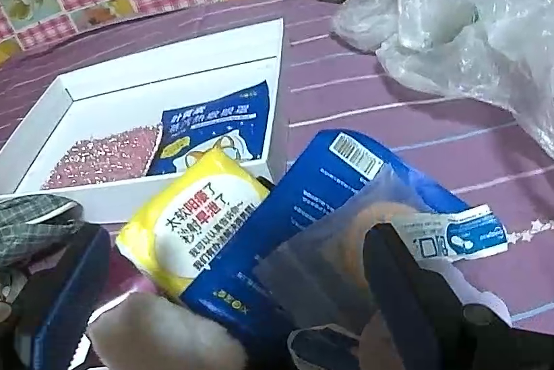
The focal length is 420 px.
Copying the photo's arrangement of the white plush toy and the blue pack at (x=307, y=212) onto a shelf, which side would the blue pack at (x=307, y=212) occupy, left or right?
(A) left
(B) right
B

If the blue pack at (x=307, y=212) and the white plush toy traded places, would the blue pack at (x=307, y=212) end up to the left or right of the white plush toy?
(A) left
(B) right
A

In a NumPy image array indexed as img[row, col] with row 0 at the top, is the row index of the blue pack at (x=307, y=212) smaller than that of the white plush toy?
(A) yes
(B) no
A

